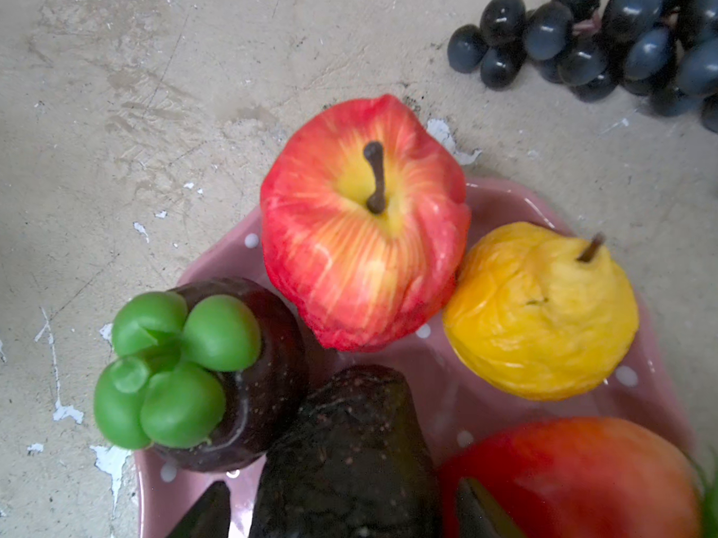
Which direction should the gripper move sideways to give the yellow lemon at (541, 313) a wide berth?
left

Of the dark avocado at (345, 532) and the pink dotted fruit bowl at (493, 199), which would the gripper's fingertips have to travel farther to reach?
pink dotted fruit bowl

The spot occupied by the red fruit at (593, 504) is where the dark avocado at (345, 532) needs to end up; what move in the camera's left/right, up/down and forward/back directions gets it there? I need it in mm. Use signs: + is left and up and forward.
-62, +4, +4

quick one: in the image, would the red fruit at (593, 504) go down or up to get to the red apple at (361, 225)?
up

